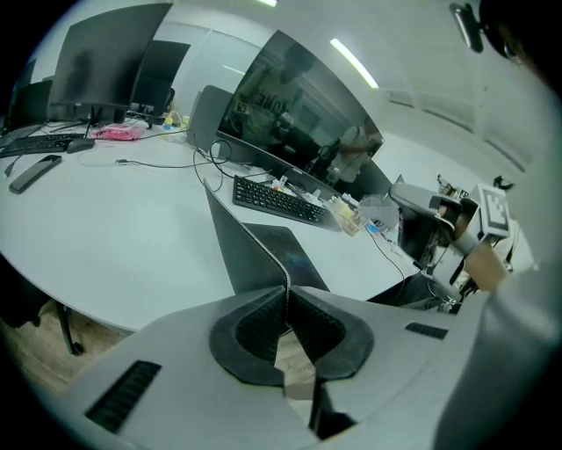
depth of the spot at pixel (190, 259) (centimeters): 15
the large monitor at (299, 122) to the spot at pixel (395, 235) dist (centimeters): 171
the large monitor at (299, 122) vs the spot at pixel (221, 151) nearer camera: large monitor at (299, 122)
camera range to the spot at pixel (399, 282) (centimeters): 51
lens-to-spot at pixel (213, 248) distance (centimeters): 19
